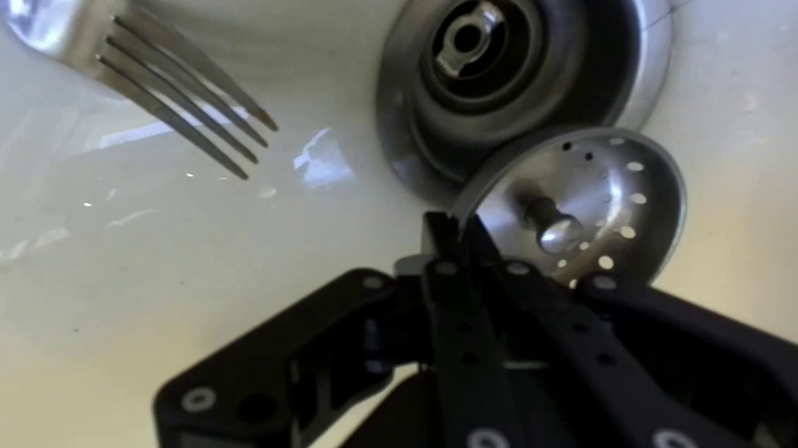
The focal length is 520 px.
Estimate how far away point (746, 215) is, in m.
0.236
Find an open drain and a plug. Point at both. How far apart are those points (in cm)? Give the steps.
Open drain: at (578, 57), depth ≈ 19.2 cm
Plug: at (607, 199), depth ≈ 17.7 cm
Offset across the image ≈ 5.2 cm
Depth offset = 19.2 − 17.7 = 1.5 cm
Straight-line distance = √(offset across the image² + depth offset²) = √(5.2² + 1.5²) = 5.4 cm
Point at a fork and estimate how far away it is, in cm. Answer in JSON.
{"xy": [59, 15], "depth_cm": 13.6}
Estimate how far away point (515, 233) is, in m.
0.181
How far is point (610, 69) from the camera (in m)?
0.194
